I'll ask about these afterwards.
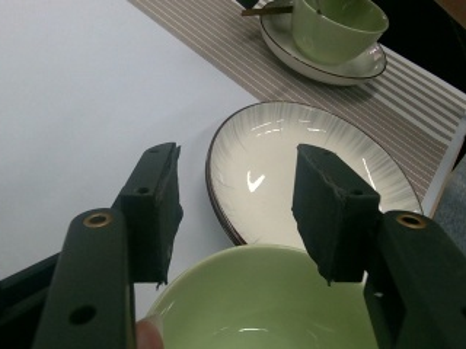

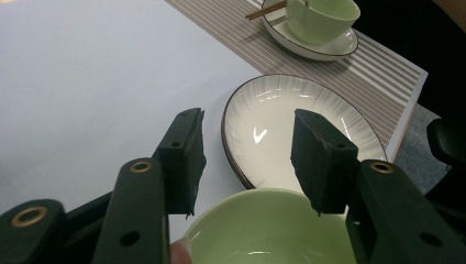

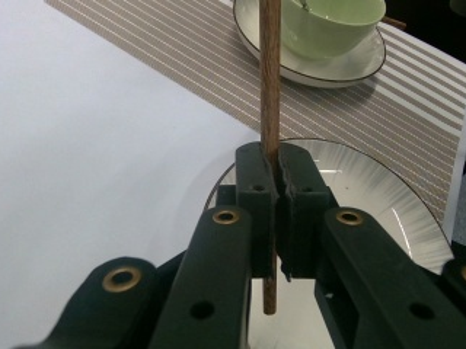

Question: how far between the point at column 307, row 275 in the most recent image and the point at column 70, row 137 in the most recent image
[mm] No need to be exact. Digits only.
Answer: 234

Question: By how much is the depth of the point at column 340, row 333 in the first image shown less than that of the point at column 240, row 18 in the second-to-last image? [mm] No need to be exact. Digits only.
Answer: 268

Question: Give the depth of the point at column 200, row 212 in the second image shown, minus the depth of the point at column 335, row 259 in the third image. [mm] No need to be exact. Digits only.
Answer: 146

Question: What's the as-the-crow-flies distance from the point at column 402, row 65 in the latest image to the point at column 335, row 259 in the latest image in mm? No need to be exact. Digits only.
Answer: 411

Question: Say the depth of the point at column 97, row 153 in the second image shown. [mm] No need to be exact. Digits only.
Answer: 224

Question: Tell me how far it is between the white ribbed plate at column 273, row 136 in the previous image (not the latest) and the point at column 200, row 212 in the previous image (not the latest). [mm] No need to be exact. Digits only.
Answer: 115

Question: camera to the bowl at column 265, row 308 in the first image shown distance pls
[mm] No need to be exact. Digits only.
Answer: 163

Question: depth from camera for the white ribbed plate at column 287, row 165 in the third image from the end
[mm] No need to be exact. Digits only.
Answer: 294

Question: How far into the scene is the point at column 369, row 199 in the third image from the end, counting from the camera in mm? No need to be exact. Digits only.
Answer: 77

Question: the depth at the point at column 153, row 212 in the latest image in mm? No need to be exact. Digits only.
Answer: 236

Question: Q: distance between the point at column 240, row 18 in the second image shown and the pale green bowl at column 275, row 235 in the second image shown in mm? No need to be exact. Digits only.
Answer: 382

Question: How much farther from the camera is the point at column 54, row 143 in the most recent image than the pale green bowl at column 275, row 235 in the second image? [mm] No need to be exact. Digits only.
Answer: 94

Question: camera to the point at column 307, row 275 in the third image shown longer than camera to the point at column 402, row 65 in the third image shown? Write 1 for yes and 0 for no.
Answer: 0

